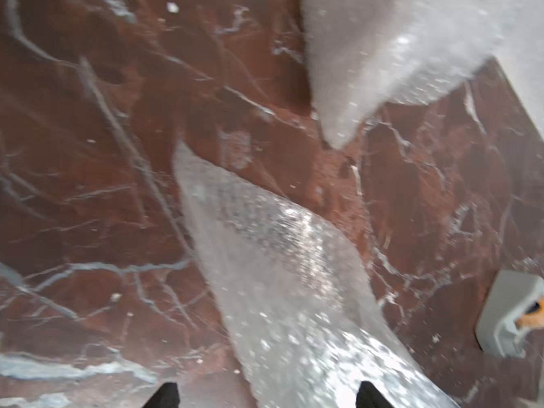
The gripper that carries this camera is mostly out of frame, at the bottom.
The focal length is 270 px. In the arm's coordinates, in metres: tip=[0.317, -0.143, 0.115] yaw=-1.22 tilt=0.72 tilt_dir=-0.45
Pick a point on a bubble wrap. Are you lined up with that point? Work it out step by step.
Bubble wrap: pixel (389, 49)
Going straight down, the gripper lands at: (184, 322)
Offset right in the picture: about 0.086 m
Offset up in the picture: about 0.147 m
Picture right, in the arm's axes = (cos(yaw), sin(yaw)) = (cos(-1.22), sin(-1.22)) = (0.344, -0.939)
Picture up, in the arm's axes = (-sin(yaw), cos(yaw)) = (0.939, 0.344)
Move = offset right * picture right + offset up * picture up = 0.086 * (0.344, -0.939) + 0.147 * (0.939, 0.344) = (0.168, -0.030) m
New position = tip + move = (0.317, -0.143) + (0.168, -0.030) = (0.485, -0.173) m
Length of the move = sqrt(0.168^2 + (-0.030)^2) = 0.171 m
Lined up (within 0.02 m)? 0.171 >= 0.02, so no
